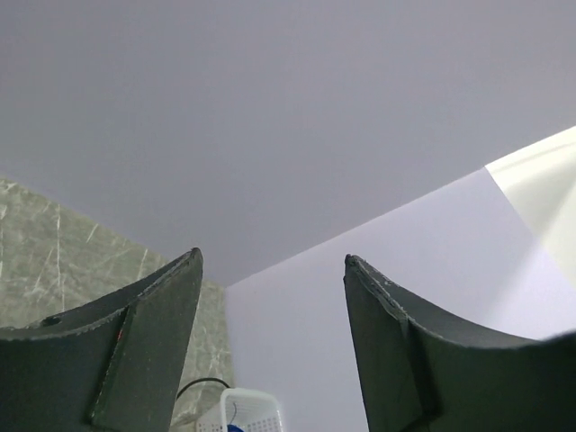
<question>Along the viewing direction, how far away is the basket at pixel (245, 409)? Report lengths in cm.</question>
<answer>87.4 cm.</answer>
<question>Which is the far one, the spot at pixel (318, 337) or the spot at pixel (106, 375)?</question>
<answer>The spot at pixel (318, 337).</answer>
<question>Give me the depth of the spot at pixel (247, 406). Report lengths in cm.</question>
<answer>87.1 cm.</answer>
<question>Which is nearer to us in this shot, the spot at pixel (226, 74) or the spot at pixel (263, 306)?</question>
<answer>The spot at pixel (226, 74).</answer>
